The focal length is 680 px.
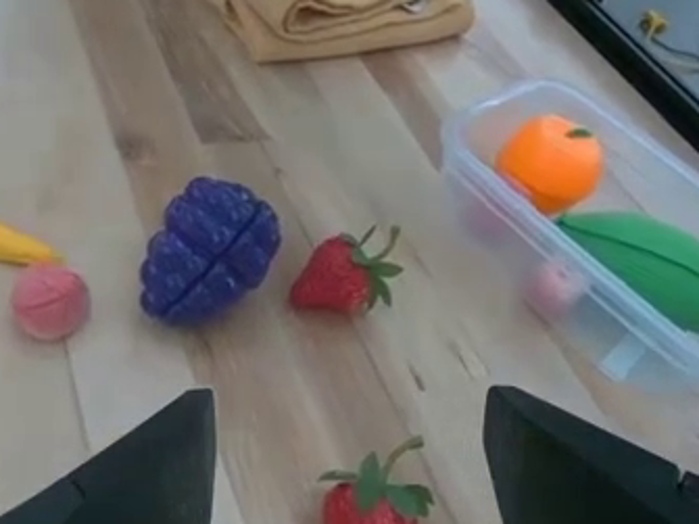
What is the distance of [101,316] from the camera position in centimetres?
26.6

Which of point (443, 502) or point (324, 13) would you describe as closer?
point (443, 502)

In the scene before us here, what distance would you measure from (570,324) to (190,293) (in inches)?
7.26

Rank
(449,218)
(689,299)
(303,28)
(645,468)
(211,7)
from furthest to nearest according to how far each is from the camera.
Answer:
(211,7), (303,28), (449,218), (689,299), (645,468)

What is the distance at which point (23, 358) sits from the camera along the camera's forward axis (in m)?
0.243

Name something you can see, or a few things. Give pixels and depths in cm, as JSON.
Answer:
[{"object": "strawberry", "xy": [372, 512], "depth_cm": 21.8}]

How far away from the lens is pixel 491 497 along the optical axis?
269 millimetres

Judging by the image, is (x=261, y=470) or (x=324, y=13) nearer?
(x=261, y=470)

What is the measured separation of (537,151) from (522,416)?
29.3cm

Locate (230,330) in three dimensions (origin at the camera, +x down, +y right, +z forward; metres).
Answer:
(0.029, -0.050, 0.282)

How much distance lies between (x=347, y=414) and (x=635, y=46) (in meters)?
0.424

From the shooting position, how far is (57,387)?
0.787 ft

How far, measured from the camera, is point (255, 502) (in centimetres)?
23.7

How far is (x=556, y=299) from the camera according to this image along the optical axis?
1.078 ft

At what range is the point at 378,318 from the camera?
31.3 centimetres

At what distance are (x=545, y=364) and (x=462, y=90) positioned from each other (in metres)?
0.215

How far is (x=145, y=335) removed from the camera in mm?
267

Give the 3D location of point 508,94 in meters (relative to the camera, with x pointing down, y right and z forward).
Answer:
(-0.088, 0.083, 0.374)
